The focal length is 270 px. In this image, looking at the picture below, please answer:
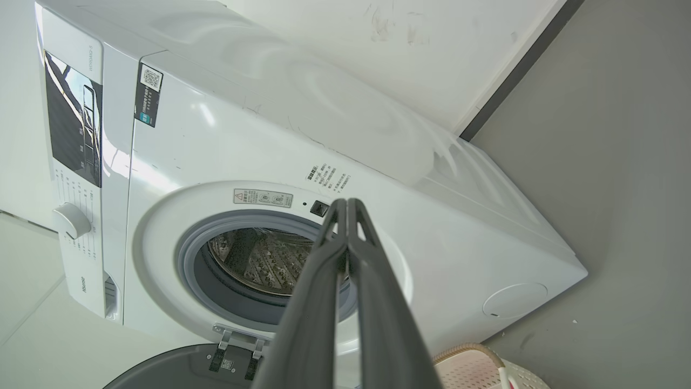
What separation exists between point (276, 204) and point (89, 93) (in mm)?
248

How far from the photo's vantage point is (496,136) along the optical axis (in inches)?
33.19

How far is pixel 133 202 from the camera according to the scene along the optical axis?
36.8cm

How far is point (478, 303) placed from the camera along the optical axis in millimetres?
487

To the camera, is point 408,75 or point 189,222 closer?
point 189,222

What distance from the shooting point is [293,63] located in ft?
1.730

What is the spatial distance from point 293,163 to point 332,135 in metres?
0.064

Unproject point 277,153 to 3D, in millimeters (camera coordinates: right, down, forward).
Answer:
(-79, -45, 316)

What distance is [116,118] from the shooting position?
30.0 cm

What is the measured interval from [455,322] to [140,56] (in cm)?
63.9

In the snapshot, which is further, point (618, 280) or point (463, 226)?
point (618, 280)

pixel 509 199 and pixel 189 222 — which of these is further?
pixel 509 199

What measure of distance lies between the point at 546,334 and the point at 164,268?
2.348ft

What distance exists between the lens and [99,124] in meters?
0.307

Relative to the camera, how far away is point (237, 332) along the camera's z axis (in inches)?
22.81

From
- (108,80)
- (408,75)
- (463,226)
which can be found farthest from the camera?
(408,75)

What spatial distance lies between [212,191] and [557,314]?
63.5 cm

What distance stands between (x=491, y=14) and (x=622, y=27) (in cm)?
30.5

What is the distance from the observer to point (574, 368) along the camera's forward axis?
16.67 inches

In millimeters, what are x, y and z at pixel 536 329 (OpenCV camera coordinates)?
(373, 270, 506)

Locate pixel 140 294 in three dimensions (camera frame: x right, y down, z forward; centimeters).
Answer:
(-39.1, 19.7, 49.8)

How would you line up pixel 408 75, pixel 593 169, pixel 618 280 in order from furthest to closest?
pixel 408 75 > pixel 593 169 > pixel 618 280

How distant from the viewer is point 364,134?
410 mm
